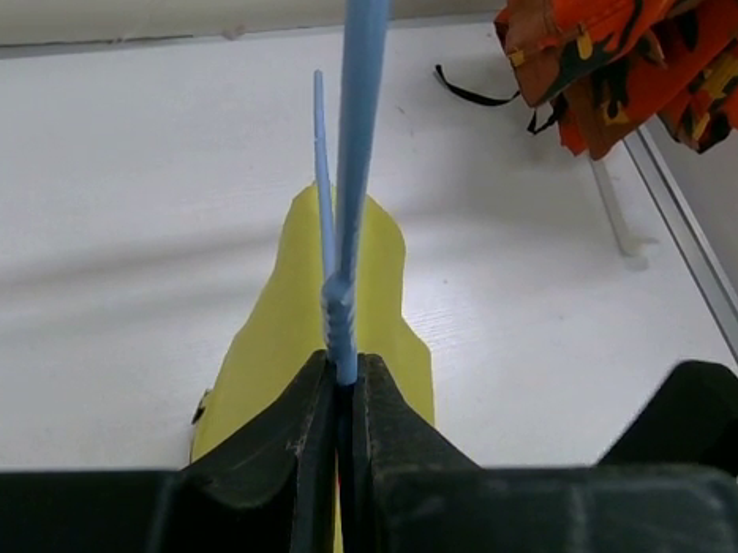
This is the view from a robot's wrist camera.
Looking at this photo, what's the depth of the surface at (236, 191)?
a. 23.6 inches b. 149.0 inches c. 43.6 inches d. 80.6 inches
a
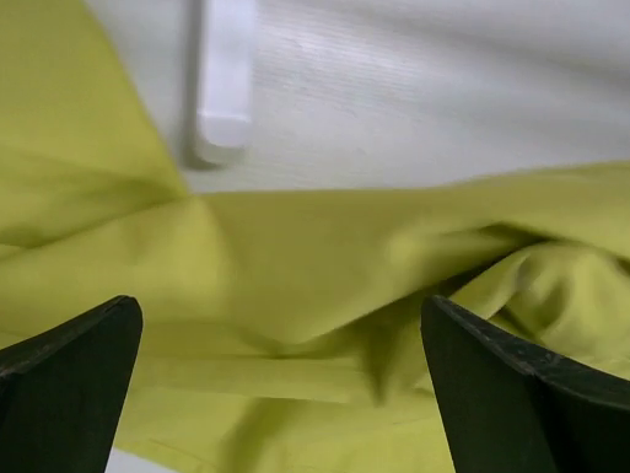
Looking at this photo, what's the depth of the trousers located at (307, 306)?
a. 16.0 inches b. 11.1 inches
b
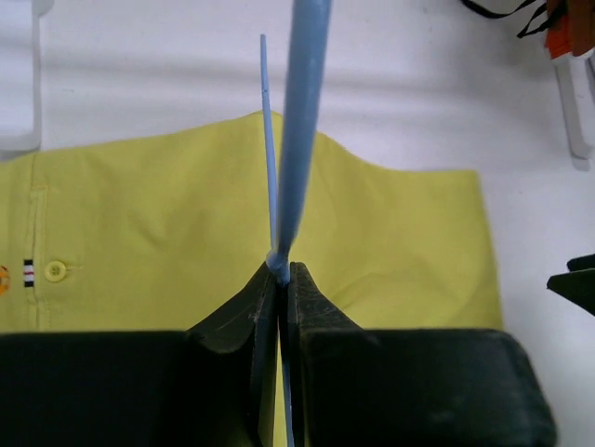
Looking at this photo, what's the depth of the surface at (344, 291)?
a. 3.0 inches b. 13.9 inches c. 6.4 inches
b
